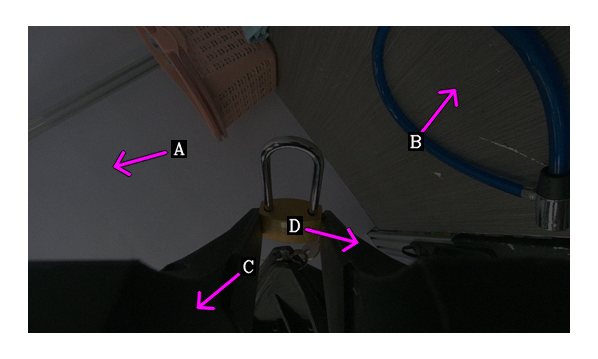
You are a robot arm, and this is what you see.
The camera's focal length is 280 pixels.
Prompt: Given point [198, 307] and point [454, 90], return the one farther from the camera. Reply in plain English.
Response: For point [198, 307] versus point [454, 90], the deeper object is point [454, 90].

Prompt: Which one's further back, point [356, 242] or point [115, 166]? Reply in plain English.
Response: Of point [356, 242] and point [115, 166], the one sitting further away is point [115, 166].

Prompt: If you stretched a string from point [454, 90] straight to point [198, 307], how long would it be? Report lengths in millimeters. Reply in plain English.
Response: Measured in 3D, the distance from point [454, 90] to point [198, 307] is 302 millimeters.

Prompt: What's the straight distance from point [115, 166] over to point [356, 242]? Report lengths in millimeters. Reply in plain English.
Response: Taking depth into account, point [115, 166] and point [356, 242] are 767 millimeters apart.

